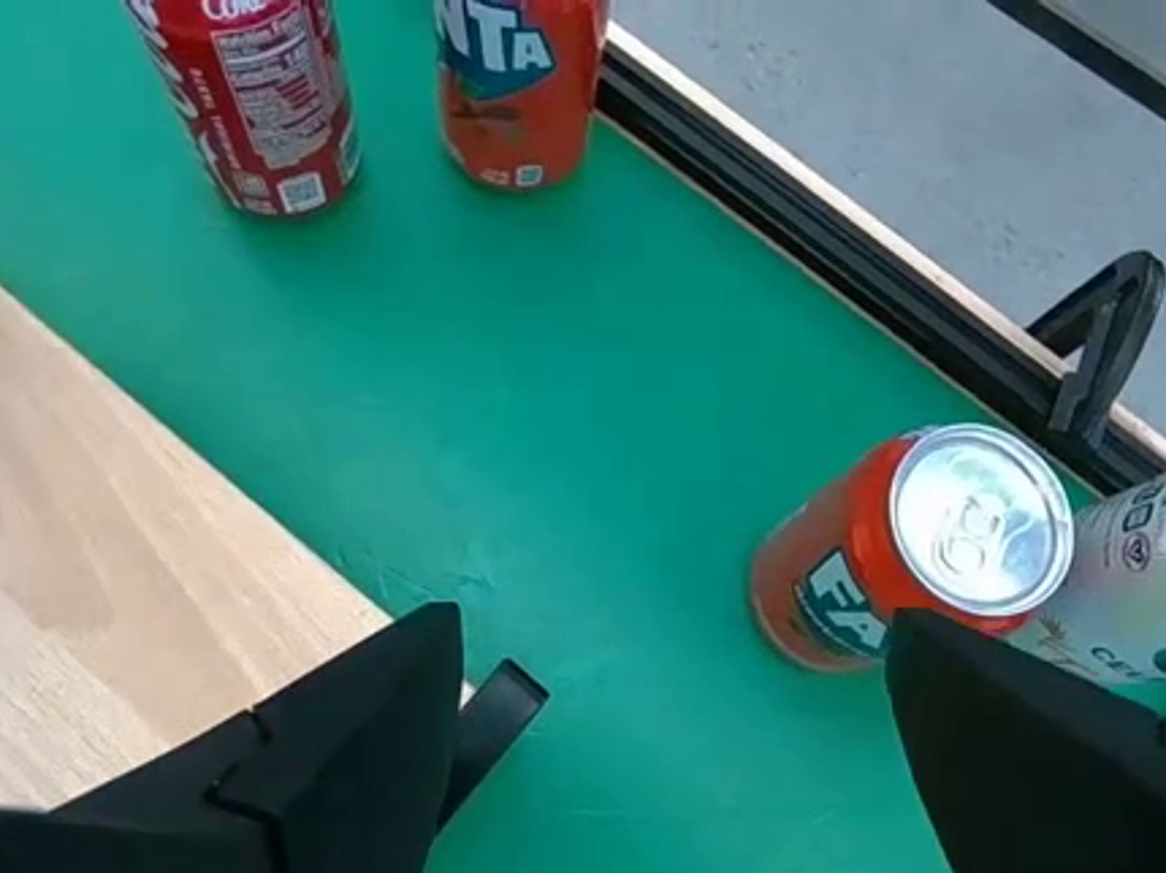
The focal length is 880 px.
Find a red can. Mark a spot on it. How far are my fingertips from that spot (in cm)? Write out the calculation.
Where the fingertips would meet: pixel (687, 646), depth ≈ 10.9 cm
Red can: pixel (248, 52), depth ≈ 28.2 cm
Forward = object depth − fingertip depth = 28.2 − 10.9 = 17.3 cm
Right of the fingertips ≈ -12.5 cm
Down from the fingertips ≈ -16.1 cm
Straight-line distance = √(forward² + right² + down²) = √(17.3² + (-12.5)² + (-16.1)²) = 26.7 cm
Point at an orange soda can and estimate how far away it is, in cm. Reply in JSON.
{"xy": [519, 44], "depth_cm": 30.6}
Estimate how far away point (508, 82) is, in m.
0.322
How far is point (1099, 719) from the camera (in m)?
0.075
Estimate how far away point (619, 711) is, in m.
0.339
